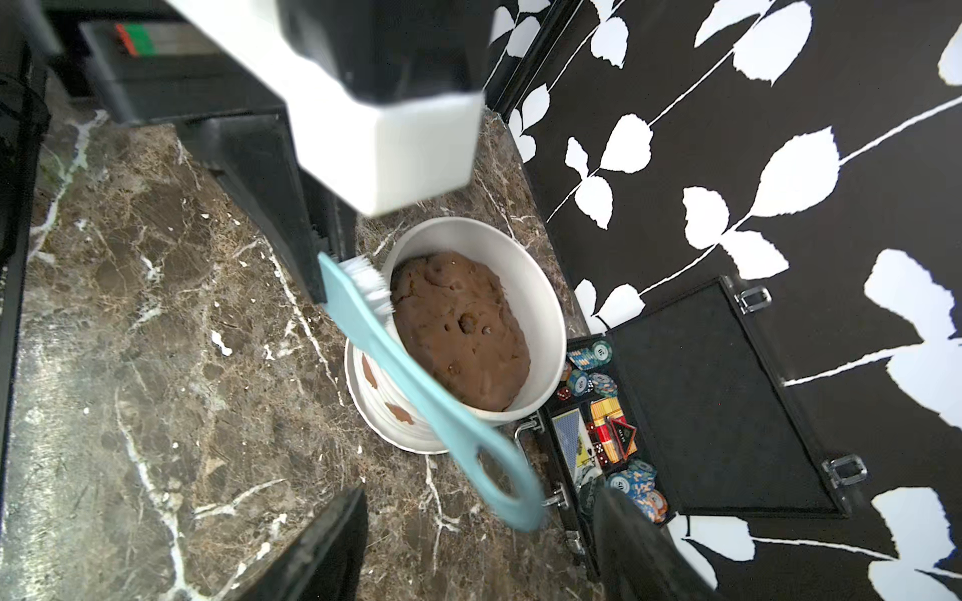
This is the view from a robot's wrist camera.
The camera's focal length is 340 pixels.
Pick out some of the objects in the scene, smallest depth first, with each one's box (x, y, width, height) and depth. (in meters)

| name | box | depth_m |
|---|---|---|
| white plate | [344, 340, 104, 115] | 0.378 |
| white bowl | [345, 217, 221, 235] | 0.385 |
| black open case | [515, 276, 352, 299] | 0.495 |
| poker chip | [567, 369, 26, 28] | 0.544 |
| poker chip | [590, 373, 28, 24] | 0.565 |
| poker chip | [567, 349, 32, 21] | 0.569 |
| poker chip | [591, 340, 22, 26] | 0.600 |

